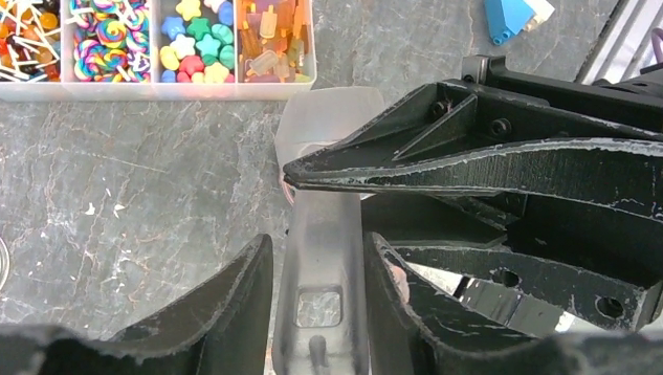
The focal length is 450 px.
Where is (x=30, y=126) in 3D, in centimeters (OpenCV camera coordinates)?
(-27.9, -5.7, 41.2)

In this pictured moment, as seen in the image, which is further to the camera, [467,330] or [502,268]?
[502,268]

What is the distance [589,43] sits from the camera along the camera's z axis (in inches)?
21.46

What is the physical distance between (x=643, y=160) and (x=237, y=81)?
334 mm

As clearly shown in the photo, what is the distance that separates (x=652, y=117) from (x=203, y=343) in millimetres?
149

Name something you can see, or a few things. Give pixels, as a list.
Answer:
- clear scoop [321,342]

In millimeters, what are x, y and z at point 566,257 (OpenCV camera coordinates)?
(78, 23, 153)

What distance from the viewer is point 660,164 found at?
0.126m

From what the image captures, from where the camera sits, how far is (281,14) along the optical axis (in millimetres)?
441

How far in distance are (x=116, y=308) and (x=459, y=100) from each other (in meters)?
0.373

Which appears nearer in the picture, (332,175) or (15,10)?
(332,175)

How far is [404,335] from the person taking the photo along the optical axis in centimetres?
7.5

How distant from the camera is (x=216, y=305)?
3.47 inches

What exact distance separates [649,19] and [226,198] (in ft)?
1.819

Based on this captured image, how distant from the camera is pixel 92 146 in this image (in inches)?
16.62

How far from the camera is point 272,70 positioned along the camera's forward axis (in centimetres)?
43.6

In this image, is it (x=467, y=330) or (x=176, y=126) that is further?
(x=176, y=126)

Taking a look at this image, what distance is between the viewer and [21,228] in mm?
404
